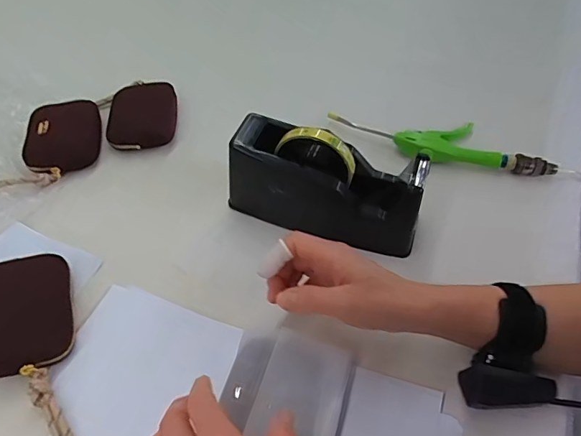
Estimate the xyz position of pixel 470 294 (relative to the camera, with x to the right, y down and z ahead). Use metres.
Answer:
(0.143, 0.061, 0.351)

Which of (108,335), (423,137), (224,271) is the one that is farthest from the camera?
(423,137)

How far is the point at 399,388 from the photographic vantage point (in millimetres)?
371

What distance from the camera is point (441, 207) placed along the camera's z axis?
530 mm

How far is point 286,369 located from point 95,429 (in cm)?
15.5

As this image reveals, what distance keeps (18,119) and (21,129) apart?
0.019m

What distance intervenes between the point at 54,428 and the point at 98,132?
0.341 metres

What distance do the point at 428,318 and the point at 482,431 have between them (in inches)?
4.06

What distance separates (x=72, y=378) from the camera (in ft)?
1.208

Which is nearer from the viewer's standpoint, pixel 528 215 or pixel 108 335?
pixel 108 335

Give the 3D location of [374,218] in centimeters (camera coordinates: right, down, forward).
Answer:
(8.3, 0.0, 43.5)

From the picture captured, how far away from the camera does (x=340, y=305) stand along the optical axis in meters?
0.338

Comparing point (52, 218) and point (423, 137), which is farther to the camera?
point (423, 137)

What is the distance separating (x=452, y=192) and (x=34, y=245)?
1.534 feet

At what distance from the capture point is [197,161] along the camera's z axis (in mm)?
525

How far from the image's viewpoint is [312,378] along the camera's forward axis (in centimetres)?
35.1

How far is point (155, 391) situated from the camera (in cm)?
36.7

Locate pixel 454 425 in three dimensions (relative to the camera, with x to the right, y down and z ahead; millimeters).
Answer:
(132, 167, 354)

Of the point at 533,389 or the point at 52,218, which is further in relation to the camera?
the point at 52,218

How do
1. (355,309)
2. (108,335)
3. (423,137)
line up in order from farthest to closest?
1. (423,137)
2. (108,335)
3. (355,309)

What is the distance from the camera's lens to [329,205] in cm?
43.6

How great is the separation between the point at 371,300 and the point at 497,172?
299mm

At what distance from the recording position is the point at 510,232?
530 mm
